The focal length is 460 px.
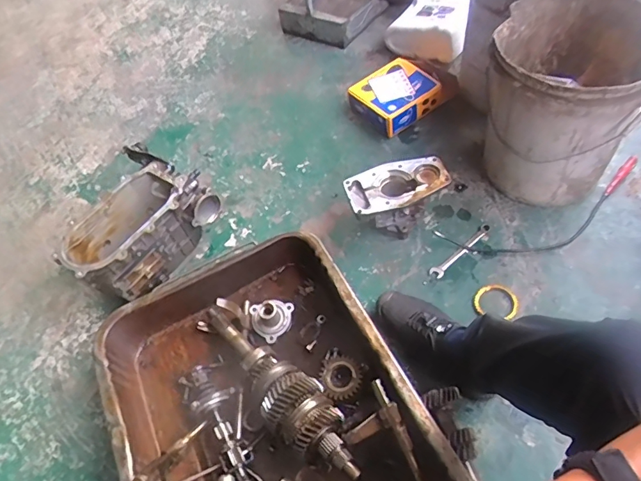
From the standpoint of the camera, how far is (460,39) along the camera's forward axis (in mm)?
1122

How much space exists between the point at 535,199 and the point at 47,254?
1077mm

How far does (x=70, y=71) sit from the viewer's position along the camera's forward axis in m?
1.50

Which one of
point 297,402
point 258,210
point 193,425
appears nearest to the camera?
point 297,402

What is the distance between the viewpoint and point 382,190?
928 millimetres

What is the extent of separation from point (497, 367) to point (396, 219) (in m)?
0.43

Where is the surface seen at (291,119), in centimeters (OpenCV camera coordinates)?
(-7.5, -31.6, 121.5)

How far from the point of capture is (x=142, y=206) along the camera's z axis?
1.14 m

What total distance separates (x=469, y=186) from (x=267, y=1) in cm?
98.6

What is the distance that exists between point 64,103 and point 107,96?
12.8 cm

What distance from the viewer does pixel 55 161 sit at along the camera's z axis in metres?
1.26

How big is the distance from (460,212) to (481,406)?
409 millimetres

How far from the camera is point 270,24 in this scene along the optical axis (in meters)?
1.47

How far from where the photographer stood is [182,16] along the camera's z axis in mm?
1594

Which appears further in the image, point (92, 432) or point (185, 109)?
point (185, 109)

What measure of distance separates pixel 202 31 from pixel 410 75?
0.76 meters

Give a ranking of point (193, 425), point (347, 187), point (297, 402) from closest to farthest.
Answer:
point (297, 402) → point (193, 425) → point (347, 187)

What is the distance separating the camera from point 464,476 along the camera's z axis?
615mm

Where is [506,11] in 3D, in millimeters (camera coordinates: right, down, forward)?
(358, -438, 874)

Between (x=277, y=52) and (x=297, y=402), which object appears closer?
(x=297, y=402)

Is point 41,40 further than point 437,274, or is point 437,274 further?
point 41,40

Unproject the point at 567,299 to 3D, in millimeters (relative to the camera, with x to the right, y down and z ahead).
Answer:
(463, 111, 840)

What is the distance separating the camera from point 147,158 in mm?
1221
